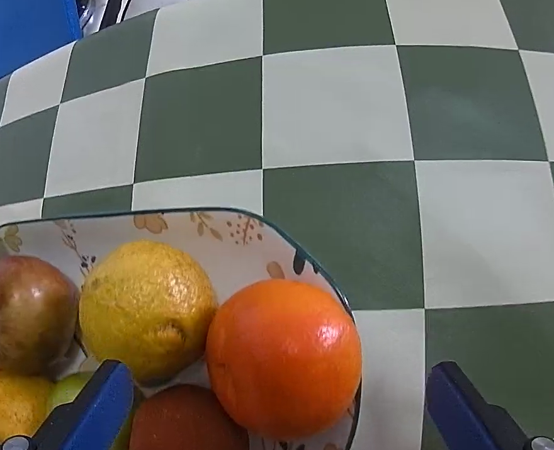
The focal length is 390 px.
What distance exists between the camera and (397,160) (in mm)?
193

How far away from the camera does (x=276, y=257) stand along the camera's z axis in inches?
6.79

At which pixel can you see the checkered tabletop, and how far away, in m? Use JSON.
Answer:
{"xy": [500, 131], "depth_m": 0.184}

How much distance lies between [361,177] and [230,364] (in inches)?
4.52

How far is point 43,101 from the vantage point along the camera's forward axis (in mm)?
261

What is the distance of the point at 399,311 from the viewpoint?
0.18 m

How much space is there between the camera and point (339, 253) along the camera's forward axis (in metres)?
0.19

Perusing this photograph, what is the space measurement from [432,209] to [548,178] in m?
0.07

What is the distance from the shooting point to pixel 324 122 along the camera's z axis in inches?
8.08

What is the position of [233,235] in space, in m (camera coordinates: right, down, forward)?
(-0.020, 0.005, 0.180)

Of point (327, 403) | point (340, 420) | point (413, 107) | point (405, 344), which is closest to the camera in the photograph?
point (327, 403)

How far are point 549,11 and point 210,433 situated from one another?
12.67 inches

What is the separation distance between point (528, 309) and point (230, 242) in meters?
0.15

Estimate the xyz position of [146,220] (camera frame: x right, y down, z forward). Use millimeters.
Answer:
(-65, -3, 187)

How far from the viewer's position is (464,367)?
0.17 metres

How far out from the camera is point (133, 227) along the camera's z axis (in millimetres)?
190

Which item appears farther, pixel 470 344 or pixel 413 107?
pixel 413 107

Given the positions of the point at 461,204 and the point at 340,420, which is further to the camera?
the point at 461,204
